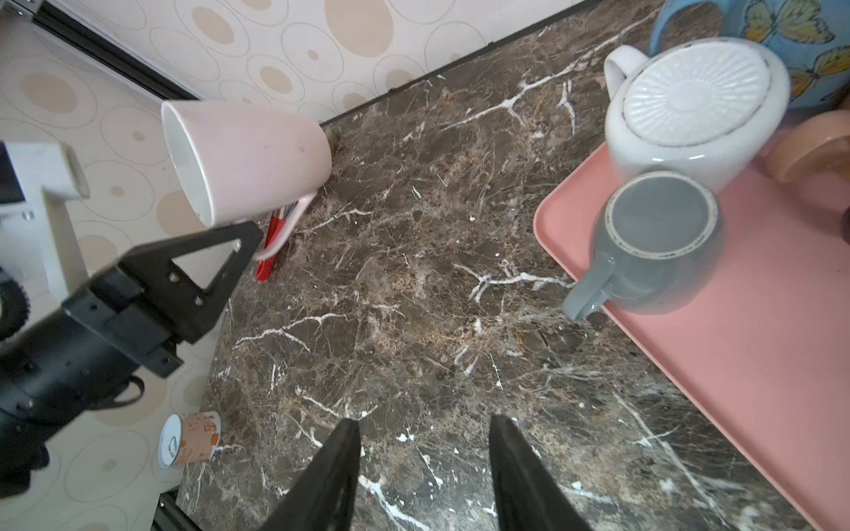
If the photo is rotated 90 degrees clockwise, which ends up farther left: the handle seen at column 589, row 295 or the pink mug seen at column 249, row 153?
the handle
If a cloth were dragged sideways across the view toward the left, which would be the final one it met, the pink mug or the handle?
the pink mug
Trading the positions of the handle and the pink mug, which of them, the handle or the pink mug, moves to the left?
the handle
